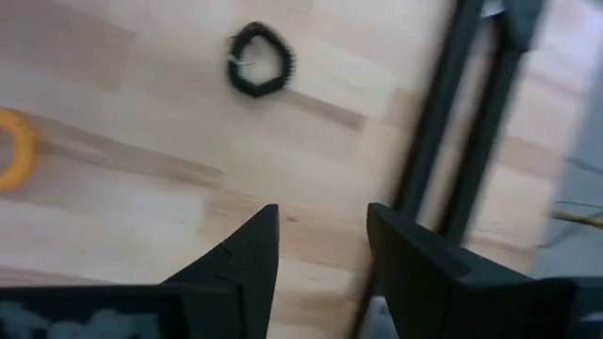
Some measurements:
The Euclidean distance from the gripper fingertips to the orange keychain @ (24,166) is 209mm.
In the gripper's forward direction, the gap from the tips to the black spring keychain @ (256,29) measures 150mm.
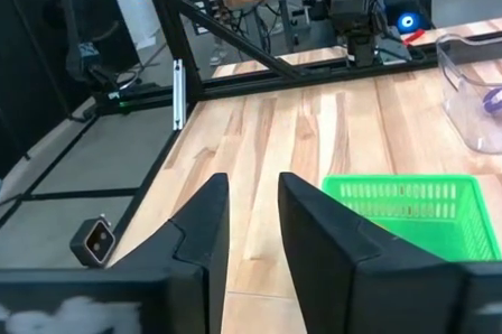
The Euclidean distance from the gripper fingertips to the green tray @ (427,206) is 360mm.
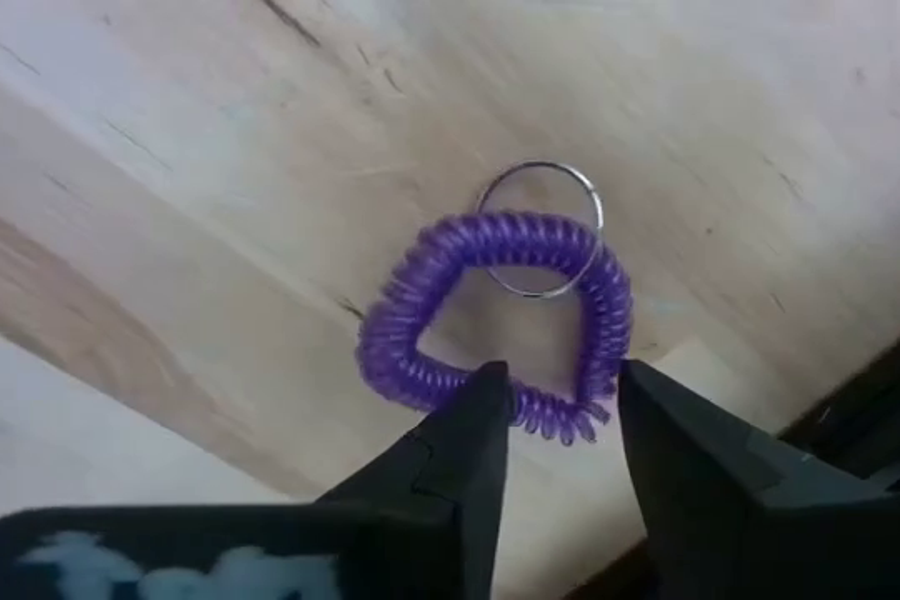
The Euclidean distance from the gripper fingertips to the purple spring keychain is 34mm.
